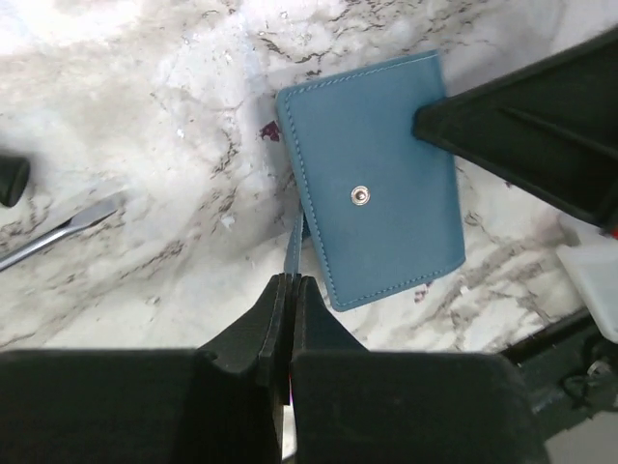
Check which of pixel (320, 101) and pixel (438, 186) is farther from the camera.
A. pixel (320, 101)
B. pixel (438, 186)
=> B
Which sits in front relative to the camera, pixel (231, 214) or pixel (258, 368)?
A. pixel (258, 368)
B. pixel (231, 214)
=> A
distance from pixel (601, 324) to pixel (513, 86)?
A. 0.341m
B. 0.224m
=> B
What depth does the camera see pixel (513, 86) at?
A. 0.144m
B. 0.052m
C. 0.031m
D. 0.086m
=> A
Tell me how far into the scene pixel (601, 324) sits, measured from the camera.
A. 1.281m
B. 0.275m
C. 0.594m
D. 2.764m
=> B
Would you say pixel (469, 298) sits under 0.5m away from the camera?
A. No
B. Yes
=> B
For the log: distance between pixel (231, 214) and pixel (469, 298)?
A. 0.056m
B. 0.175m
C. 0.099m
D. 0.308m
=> B
